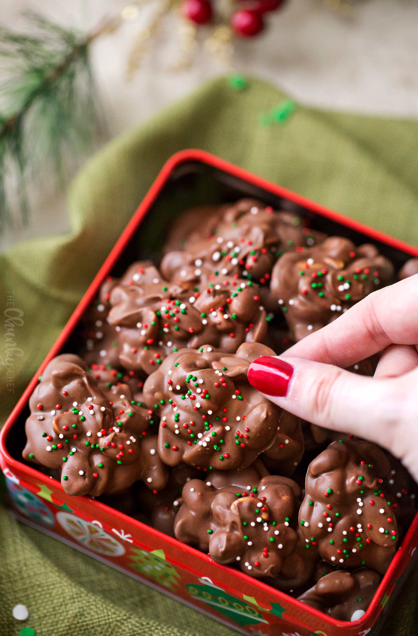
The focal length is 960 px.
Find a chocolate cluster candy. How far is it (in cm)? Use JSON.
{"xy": [241, 248], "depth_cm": 31.2}
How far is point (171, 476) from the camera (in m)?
0.296
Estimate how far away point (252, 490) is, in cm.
27.9
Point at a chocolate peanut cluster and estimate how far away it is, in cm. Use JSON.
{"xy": [215, 409], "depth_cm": 27.5}
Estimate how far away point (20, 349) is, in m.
0.348
